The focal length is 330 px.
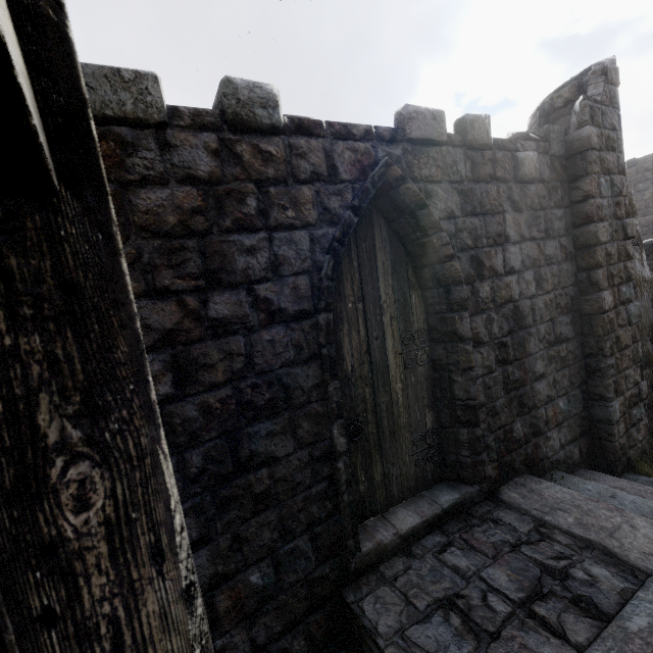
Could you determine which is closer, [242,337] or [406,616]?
[242,337]

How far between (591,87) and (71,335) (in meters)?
7.80

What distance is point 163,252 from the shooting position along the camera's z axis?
2506mm

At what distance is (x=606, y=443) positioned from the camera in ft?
17.8

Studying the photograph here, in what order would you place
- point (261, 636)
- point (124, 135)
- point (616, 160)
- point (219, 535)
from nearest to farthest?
point (124, 135) < point (219, 535) < point (261, 636) < point (616, 160)

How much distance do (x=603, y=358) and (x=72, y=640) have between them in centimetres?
677

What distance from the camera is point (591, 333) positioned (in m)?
5.33

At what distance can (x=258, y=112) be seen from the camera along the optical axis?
2697 millimetres

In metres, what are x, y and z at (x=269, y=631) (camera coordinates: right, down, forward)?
(-0.52, 2.81, 3.01)

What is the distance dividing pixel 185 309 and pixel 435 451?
3.64m

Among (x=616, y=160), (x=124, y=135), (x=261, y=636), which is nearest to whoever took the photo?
(x=124, y=135)

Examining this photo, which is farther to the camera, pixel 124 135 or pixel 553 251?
pixel 553 251

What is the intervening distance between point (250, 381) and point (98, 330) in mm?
2359

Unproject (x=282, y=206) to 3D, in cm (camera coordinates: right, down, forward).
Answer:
(-40, -108, 294)

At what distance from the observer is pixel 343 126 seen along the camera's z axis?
322cm

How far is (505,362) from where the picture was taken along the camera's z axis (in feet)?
15.0

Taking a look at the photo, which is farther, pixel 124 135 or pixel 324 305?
pixel 324 305

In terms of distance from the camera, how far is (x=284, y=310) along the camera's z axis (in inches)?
118

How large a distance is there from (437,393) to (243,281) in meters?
3.00

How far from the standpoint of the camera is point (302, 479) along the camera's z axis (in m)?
3.18

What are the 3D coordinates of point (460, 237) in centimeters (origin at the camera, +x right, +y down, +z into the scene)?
(168, -112, 408)

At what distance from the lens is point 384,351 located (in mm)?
3971

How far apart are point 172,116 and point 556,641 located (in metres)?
5.15
